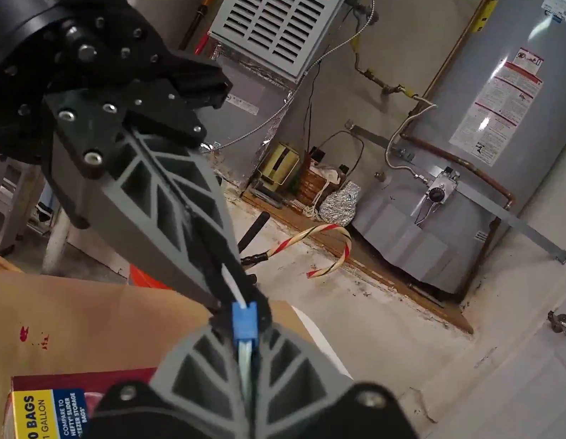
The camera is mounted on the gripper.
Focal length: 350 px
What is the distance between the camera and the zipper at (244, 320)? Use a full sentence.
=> The zipper at (244, 320) lies at roughly 11 cm from the camera.
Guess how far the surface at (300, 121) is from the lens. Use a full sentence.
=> The estimated depth of the surface at (300, 121) from the camera is 179 cm.
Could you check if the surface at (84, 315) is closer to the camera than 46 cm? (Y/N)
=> Y
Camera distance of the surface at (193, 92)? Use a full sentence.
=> From where the picture was taken, the surface at (193, 92) is about 19 cm away.
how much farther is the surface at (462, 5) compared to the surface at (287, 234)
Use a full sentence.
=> The depth of the surface at (462, 5) minus the depth of the surface at (287, 234) comes out to 40 cm.
